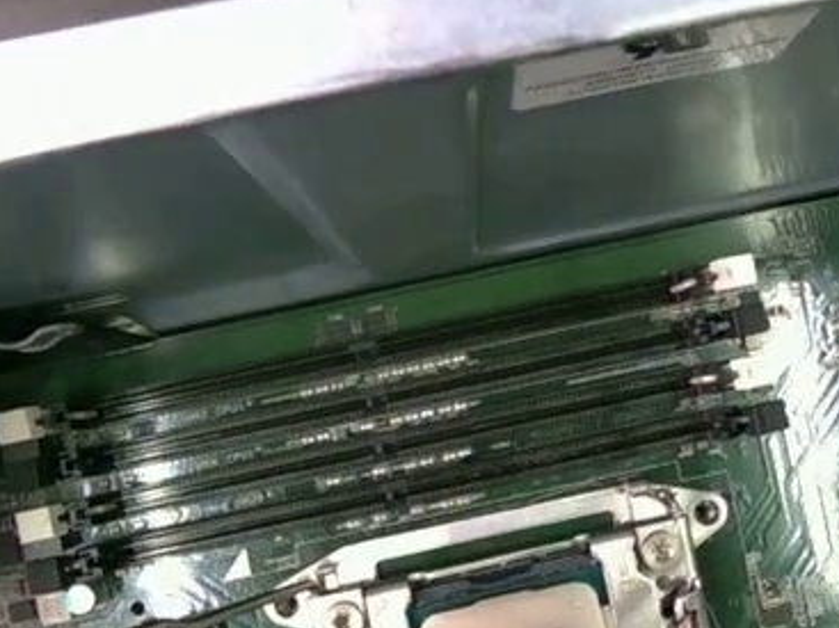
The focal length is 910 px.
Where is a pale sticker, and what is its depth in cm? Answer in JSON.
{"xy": [657, 67], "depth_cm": 9.4}
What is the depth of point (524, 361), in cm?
19.8
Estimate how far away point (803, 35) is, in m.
0.094
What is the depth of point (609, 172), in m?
0.138
